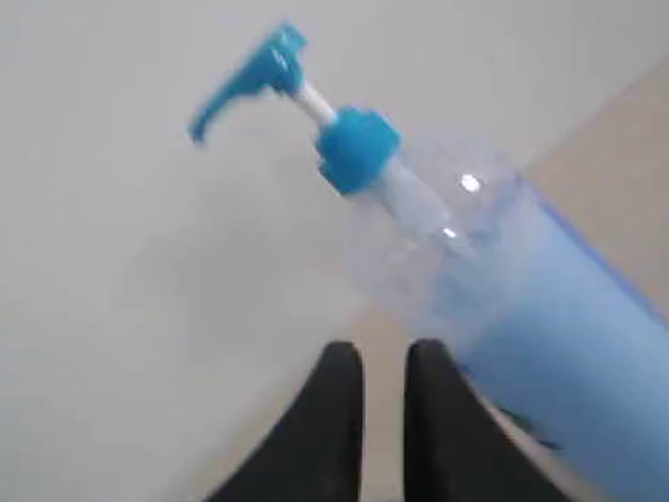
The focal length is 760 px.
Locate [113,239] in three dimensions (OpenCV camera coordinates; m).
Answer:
(-0.216, -0.013, 0.774)

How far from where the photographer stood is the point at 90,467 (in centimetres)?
94.8

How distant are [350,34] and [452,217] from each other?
40.3 cm

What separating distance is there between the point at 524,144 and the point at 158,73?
331 mm

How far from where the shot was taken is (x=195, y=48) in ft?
2.15

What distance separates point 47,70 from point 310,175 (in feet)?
0.81

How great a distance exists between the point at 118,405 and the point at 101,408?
0.065 feet

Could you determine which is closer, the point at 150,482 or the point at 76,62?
the point at 76,62

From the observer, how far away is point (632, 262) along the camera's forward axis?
0.48 m

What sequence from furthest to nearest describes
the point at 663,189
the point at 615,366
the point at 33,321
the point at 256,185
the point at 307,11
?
the point at 33,321, the point at 256,185, the point at 307,11, the point at 663,189, the point at 615,366

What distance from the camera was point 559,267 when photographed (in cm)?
27.4

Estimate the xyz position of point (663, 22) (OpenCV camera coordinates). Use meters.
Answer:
(0.273, -0.189, 0.608)

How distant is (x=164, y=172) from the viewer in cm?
72.7

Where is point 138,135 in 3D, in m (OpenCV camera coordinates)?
(-0.178, -0.106, 0.707)

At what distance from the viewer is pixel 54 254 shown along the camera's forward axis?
2.584 feet

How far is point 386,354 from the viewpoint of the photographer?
0.63 meters

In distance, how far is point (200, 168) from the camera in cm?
72.2

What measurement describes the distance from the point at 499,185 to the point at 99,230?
1.880ft

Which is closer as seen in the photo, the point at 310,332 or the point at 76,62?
the point at 76,62

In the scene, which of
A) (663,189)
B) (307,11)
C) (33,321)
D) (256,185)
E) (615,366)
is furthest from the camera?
(33,321)

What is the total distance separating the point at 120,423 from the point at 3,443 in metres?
0.14

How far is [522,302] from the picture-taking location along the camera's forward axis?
0.27 meters

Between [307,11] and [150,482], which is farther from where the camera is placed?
[150,482]
